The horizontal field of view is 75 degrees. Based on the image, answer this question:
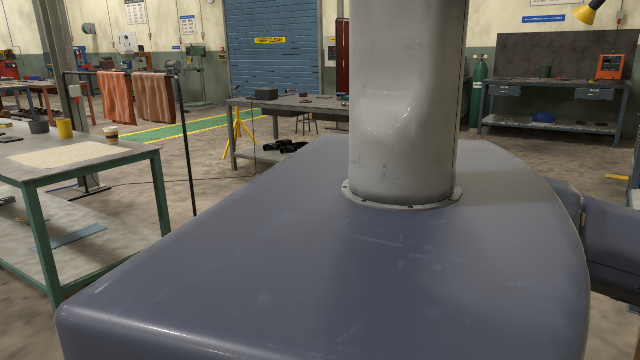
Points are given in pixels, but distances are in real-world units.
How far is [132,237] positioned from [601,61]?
252.81 inches

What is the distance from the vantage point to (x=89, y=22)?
13247 mm

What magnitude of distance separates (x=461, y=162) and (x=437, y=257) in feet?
0.477

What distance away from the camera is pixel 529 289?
143 mm

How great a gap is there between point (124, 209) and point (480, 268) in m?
4.252

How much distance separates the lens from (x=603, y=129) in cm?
579.2

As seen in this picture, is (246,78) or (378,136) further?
(246,78)

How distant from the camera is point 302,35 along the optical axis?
8864 millimetres

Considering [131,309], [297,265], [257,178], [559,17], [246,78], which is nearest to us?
[131,309]

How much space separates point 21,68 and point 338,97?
14656mm

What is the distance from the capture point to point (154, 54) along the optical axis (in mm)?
11881

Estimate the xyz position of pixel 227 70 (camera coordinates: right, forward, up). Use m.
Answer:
(-2.334, 10.459, 2.763)

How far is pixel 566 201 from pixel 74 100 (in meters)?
4.788

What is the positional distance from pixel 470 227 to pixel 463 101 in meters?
7.805

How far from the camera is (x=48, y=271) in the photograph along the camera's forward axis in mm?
2178

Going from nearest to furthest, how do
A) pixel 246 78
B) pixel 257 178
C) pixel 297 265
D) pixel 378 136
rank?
pixel 297 265
pixel 378 136
pixel 257 178
pixel 246 78

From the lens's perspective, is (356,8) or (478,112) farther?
(478,112)

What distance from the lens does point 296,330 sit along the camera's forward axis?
125 millimetres

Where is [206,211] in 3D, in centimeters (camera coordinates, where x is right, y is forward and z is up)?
(-5.9, 21.7, -1.6)

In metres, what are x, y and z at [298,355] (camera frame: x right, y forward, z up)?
(-0.006, 0.116, -0.049)

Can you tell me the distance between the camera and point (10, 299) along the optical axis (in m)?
2.555

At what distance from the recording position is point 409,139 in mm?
204

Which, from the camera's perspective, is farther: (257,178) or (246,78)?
(246,78)
